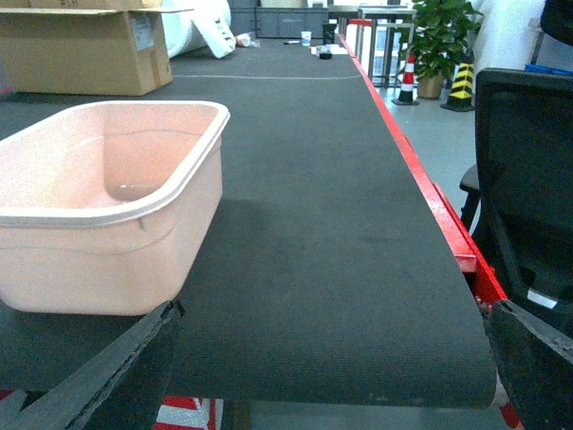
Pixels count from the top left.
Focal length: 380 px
Which is nearer to the camera, would you say: the box seen at (x=93, y=193) or the surface at (x=168, y=296)?
the surface at (x=168, y=296)
How far into the scene is the surface at (x=356, y=229), counting from the camera? Measure in inches.
about 21.1 in
What depth would a depth sensor at the camera report for the surface at (x=493, y=253)? Measure in inches.
about 37.5 in
Tell me if the surface at (x=178, y=221) is beyond 20 in from the camera. Return a boolean.
false
What's the distance to the surface at (x=545, y=361) from the camera position? Measure in inches.
about 3.0 in
distance camera the surface at (x=57, y=139)
Measure in inches.
about 19.9 in
